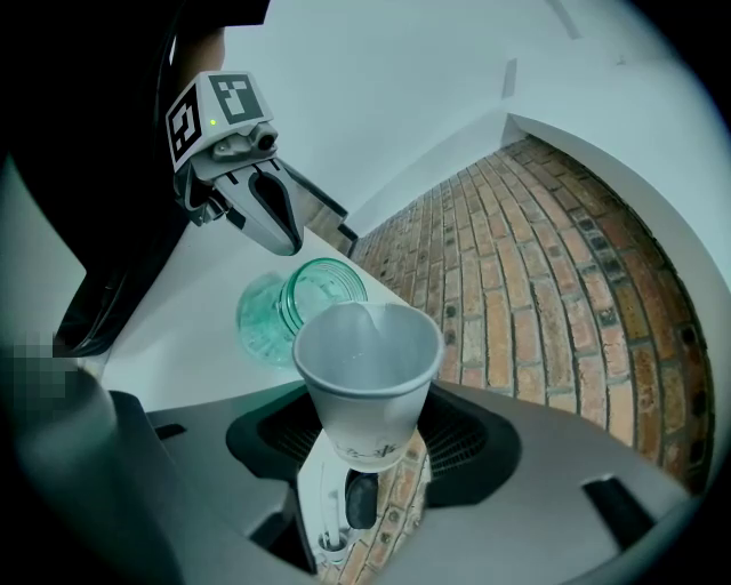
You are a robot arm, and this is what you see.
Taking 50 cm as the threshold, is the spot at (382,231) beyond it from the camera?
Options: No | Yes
Yes
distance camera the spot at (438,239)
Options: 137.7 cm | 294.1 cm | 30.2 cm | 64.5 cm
64.5 cm
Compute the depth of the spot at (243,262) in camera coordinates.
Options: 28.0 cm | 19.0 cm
28.0 cm
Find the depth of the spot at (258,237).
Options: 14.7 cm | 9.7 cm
9.7 cm
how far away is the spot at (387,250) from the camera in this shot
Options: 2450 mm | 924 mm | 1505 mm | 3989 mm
924 mm
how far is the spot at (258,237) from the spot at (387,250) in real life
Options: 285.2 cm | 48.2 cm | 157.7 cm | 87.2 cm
87.2 cm
